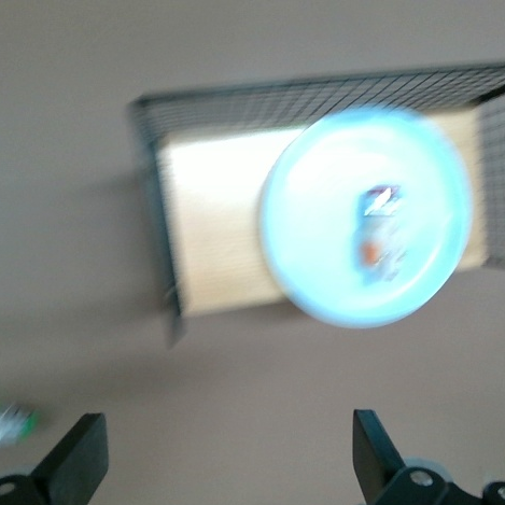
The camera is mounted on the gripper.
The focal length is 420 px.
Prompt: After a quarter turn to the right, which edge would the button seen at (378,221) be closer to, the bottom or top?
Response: bottom

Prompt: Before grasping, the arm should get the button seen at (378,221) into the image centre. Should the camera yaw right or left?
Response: right

